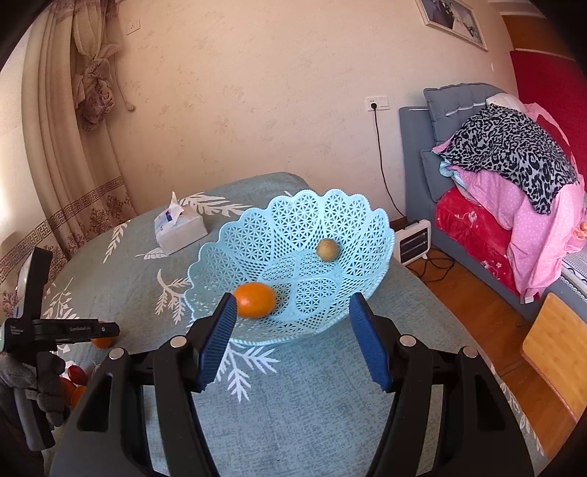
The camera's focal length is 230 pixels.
From where the picture was taken, the surface at x=275, y=278 is about 26.3 centimeters away.
From where the picture was taken, the surface at x=123, y=342 is about 21.2 centimeters away.
The segment joining the surface at x=275, y=278 and the surface at x=226, y=182 has a length of 102.0 centimeters.
Seen from the camera, the surface at x=246, y=147 lies at a depth of 110.3 centimeters.
The z-distance from the camera to the surface at x=373, y=144 is 125.0 centimeters.
